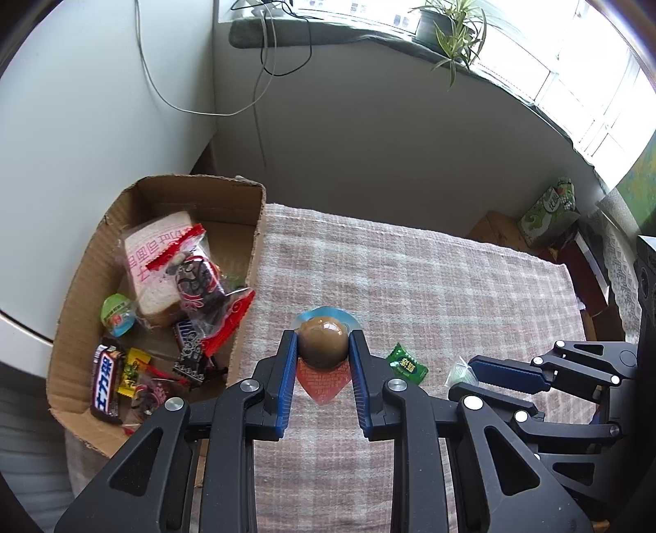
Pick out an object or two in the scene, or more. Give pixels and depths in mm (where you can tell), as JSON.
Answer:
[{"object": "lace-edged cloth", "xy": [618, 262]}, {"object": "worktop", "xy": [431, 279], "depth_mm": 281}, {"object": "green printed carton", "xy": [550, 213]}, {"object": "potted spider plant", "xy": [455, 37]}]

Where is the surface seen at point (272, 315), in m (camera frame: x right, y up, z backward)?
(-0.048, -0.040, -0.231)

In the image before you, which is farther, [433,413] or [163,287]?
[163,287]

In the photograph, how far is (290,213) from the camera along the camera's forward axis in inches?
11.45

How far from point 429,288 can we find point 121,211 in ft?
1.179

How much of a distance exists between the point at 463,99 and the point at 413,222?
0.492m

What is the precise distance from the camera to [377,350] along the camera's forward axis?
230 mm

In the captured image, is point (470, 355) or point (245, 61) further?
point (245, 61)

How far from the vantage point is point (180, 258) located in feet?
0.526

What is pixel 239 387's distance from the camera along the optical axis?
3.04 inches

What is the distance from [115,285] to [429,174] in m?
0.788

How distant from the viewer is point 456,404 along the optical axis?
0.070 meters

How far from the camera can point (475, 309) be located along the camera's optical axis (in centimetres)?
27.2

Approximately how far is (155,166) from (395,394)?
45.8cm

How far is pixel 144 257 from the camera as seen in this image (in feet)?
0.584

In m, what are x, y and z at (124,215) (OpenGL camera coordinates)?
(-0.219, 0.062, -0.208)

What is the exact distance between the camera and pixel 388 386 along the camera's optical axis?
77 mm

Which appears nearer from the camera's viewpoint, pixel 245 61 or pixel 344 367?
pixel 344 367
